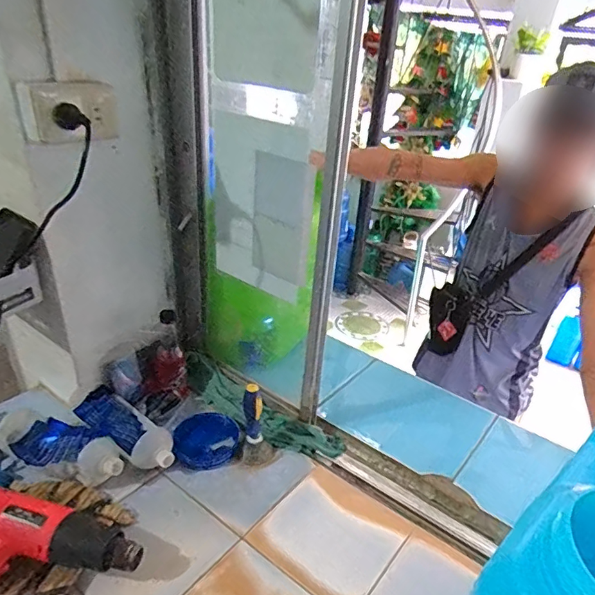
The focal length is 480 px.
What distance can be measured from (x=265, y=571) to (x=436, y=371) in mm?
856

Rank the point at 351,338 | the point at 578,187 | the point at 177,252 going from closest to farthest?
the point at 177,252 → the point at 578,187 → the point at 351,338

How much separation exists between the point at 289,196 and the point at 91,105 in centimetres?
30.7

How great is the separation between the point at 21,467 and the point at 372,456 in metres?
0.614

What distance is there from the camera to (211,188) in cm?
88.7

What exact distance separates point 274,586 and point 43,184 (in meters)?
0.720

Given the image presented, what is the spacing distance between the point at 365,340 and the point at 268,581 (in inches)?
91.38

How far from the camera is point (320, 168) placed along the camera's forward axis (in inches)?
28.00

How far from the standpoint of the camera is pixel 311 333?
816 mm

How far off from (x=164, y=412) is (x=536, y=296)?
883 millimetres

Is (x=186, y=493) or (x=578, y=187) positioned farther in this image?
(x=578, y=187)

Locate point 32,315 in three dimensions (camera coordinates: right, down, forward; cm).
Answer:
(-48.8, 3.5, 90.8)

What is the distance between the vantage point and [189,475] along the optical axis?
2.693 ft

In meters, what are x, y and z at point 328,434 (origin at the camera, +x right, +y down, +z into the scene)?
(0.059, 0.264, 0.908)

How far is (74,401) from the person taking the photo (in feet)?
2.982

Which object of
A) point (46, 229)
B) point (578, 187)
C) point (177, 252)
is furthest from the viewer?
point (578, 187)

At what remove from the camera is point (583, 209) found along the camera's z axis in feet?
3.508

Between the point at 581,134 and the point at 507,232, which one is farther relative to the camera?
the point at 507,232

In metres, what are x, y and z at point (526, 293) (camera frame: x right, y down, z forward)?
(0.554, -0.009, 1.142)

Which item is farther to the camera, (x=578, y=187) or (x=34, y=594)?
(x=578, y=187)

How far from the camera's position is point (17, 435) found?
858 millimetres

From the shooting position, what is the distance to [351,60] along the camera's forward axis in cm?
62.2

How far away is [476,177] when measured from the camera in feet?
3.739
